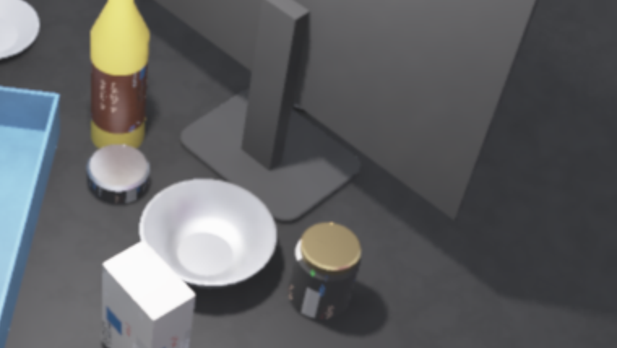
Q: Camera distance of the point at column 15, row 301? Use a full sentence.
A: From the viewpoint of this photo, the point at column 15, row 301 is 143 cm away.
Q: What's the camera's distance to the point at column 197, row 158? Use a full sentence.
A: The range from the camera to the point at column 197, row 158 is 164 cm.
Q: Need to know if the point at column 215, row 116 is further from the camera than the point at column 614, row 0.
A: no
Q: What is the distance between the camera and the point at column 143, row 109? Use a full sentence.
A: The point at column 143, row 109 lies at roughly 160 cm from the camera.
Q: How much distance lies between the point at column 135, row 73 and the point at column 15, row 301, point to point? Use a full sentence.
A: The Euclidean distance from the point at column 135, row 73 to the point at column 15, row 301 measures 34 cm.
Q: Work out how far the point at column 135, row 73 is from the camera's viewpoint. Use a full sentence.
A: In this image, the depth of the point at column 135, row 73 is roughly 153 cm.
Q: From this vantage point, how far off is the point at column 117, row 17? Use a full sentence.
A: The camera sees the point at column 117, row 17 at a depth of 147 cm.
